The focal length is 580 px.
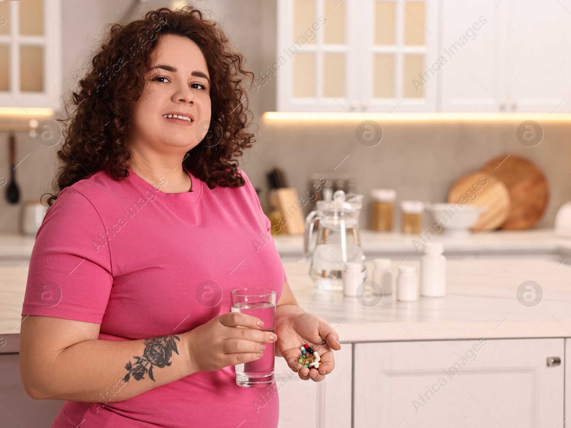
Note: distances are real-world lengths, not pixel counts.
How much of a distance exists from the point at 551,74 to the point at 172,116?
263 centimetres

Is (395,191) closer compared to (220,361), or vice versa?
(220,361)

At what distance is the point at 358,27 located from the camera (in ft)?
9.73

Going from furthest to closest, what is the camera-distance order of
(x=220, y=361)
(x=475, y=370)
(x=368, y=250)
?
(x=368, y=250) → (x=475, y=370) → (x=220, y=361)

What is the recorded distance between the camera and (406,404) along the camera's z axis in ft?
4.18

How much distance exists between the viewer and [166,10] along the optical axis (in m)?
1.12

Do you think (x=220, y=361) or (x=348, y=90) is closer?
(x=220, y=361)

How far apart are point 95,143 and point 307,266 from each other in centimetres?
106

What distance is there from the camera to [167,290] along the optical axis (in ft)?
3.15

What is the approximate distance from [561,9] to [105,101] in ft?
9.17

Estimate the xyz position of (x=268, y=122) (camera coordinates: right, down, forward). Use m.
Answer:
(-0.10, -0.53, 3.34)

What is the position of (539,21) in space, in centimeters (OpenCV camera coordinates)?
(133, -101, 303)

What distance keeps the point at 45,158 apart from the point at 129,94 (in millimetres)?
2370

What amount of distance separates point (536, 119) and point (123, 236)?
315 cm

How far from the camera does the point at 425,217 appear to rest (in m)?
3.45

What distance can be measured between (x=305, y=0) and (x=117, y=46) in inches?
81.4

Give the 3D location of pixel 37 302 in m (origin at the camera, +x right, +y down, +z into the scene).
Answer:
(-0.36, 0.13, 0.86)

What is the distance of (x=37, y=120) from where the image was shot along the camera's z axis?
10.2 ft

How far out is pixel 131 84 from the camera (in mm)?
1016

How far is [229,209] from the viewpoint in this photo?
44.6 inches

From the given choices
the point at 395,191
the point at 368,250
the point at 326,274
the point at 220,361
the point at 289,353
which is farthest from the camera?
the point at 395,191

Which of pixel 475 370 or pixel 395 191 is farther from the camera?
pixel 395 191

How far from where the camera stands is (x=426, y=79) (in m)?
3.03
